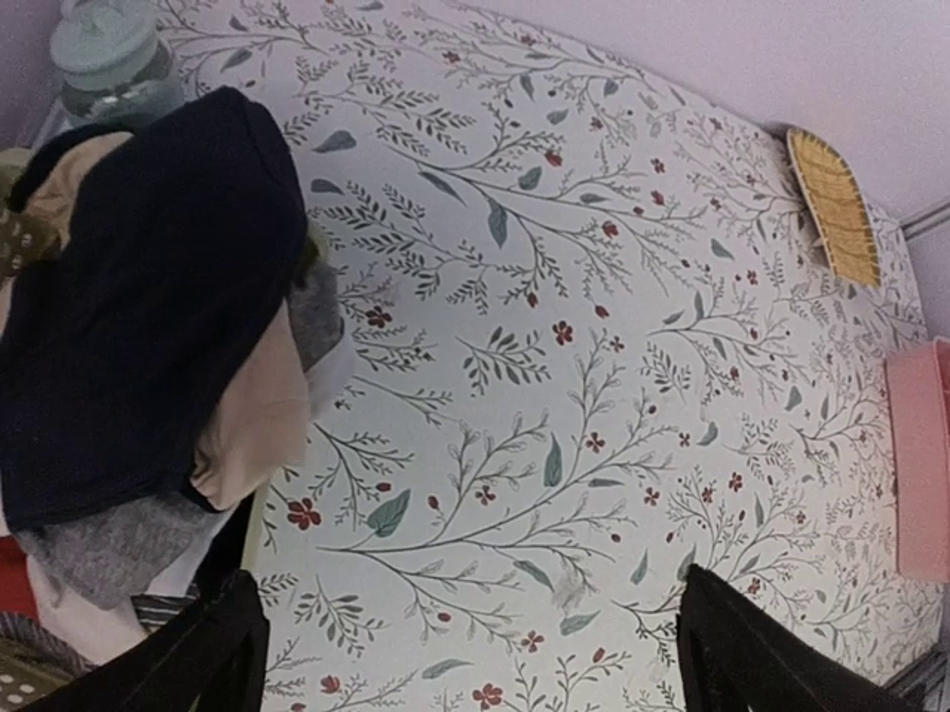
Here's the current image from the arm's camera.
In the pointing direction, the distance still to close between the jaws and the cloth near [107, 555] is 4.8 centimetres.
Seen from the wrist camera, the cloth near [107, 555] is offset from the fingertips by 15.5 centimetres left.
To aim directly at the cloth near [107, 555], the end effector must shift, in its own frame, down.
